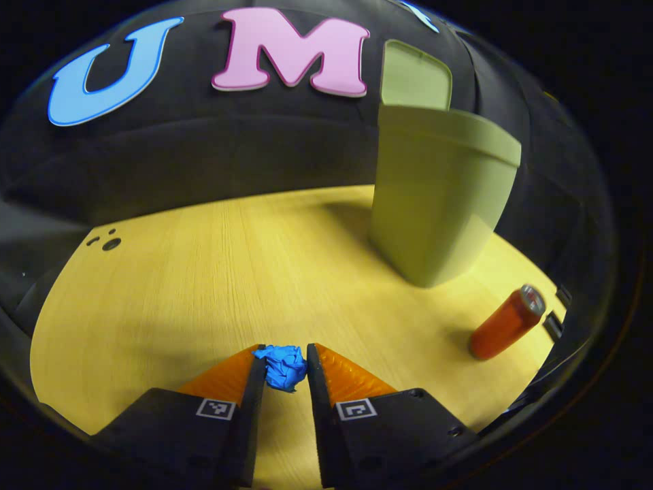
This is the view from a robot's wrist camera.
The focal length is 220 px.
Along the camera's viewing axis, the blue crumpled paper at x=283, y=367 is 4.3 inches out.
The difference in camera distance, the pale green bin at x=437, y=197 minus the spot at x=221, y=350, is 2.4 inches.
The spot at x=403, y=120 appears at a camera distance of 10.0 inches.
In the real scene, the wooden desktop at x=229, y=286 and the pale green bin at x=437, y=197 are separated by 12.4 inches, point to point.
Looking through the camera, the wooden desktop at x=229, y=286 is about 11.0 inches away.
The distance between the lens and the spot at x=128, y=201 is 14.0 inches.
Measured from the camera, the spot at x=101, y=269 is 9.5 inches away.
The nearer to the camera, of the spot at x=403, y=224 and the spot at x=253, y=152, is the spot at x=403, y=224.
